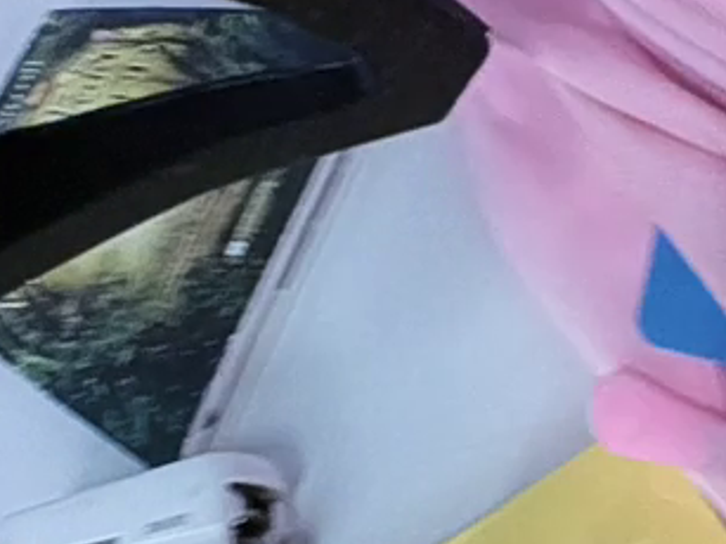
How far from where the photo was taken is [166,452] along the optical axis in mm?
221

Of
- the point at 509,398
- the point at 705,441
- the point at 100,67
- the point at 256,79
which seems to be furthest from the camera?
the point at 100,67

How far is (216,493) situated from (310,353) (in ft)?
0.163

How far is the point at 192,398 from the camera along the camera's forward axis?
0.731ft

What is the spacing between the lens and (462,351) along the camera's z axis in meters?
0.198

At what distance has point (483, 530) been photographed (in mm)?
167

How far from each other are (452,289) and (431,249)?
14 millimetres

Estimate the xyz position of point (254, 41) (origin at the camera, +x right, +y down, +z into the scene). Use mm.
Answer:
(-37, -78, 268)

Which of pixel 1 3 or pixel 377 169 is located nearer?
pixel 377 169

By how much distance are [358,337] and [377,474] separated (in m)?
0.038

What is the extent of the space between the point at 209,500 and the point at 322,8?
0.140 metres

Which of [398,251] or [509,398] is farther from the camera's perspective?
[398,251]

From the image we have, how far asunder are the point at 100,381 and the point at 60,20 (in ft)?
0.657

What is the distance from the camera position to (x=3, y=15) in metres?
0.431

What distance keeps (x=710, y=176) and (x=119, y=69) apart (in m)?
0.256

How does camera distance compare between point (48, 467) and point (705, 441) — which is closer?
point (705, 441)

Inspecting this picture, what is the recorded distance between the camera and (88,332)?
0.258 m

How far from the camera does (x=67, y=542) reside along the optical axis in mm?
210

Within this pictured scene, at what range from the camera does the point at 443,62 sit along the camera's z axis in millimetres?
96

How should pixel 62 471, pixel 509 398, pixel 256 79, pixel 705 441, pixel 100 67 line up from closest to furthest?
pixel 256 79 < pixel 705 441 < pixel 509 398 < pixel 62 471 < pixel 100 67

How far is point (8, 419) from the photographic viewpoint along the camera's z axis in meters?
0.284

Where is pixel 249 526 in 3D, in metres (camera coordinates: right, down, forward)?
(-0.029, 0.064, 0.199)

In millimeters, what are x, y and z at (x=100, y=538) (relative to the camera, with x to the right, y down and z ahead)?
(-71, 70, 203)
